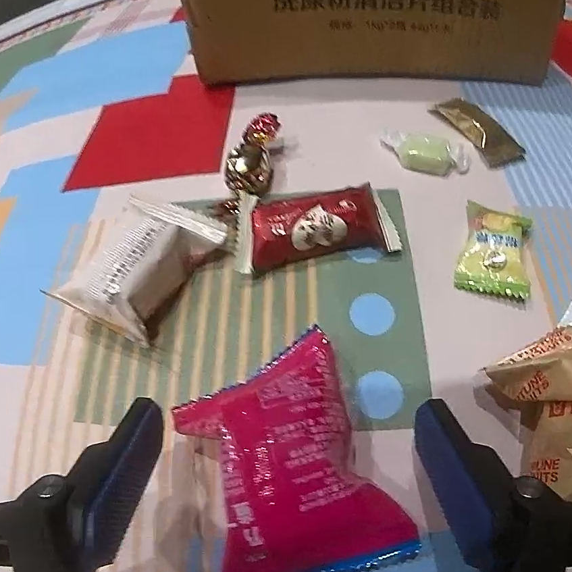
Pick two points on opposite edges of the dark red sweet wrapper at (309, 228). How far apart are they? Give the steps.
True size ≈ 6.2 cm
Endpoints: (238, 235), (392, 221)
Size in the image = √((392 - 238)² + (235 - 221)²) = 155 px
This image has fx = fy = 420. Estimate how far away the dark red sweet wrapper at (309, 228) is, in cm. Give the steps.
Depth = focal length · true size / size in the image = 420 · 6.2 / 155 = 16.8 cm
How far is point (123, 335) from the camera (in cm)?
14.3
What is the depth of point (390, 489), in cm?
11.9
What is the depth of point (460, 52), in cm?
20.7
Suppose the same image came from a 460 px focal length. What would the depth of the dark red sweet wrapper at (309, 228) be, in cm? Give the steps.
Depth = focal length · true size / size in the image = 460 · 6.2 / 155 = 18.4 cm
